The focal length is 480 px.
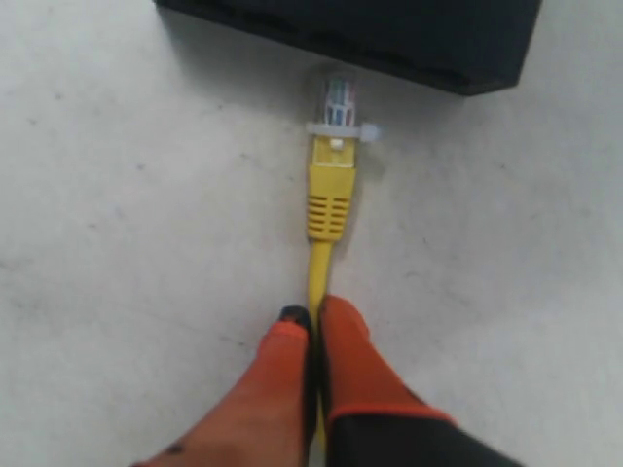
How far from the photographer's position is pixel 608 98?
13.5 cm

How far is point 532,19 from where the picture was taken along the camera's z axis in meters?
0.10

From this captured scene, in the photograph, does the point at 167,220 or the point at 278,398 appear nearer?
the point at 278,398

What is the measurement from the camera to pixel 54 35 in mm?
112

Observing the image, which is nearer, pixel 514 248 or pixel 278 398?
pixel 278 398

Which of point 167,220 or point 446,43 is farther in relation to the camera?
point 167,220

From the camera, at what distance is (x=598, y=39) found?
0.13 metres

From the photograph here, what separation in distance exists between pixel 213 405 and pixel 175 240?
0.148ft

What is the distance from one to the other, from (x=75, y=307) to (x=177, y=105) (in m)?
0.06

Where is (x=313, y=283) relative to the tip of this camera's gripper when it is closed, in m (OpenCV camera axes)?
(-0.001, -0.016, 0.003)

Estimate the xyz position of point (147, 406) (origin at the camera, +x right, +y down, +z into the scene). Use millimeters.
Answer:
(-42, 50, 125)

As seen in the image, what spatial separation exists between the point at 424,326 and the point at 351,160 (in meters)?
0.05

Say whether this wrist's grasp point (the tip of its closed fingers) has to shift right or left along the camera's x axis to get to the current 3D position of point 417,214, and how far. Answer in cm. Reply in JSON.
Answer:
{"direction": "right", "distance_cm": 2.8}

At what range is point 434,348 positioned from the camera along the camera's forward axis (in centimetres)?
13.6

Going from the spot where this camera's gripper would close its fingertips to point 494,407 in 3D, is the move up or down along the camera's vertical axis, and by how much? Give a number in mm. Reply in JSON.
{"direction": "down", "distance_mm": 23}

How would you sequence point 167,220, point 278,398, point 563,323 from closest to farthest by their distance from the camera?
point 278,398 → point 167,220 → point 563,323

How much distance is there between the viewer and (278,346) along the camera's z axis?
9.4 cm

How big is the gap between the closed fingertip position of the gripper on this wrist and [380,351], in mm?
23

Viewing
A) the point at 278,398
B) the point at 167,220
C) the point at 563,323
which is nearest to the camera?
the point at 278,398

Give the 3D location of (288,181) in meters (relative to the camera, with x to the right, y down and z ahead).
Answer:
(-0.006, -0.008, 0.124)

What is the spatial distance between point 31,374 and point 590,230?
0.507 ft

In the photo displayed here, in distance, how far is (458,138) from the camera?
0.13m

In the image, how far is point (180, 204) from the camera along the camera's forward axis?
0.395 ft

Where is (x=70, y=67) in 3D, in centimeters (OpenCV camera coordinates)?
(-5.6, -3.4, 11.3)

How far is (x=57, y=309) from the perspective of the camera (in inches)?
4.69

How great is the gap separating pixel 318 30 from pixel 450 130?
0.168 feet

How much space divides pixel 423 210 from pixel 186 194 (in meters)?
0.06
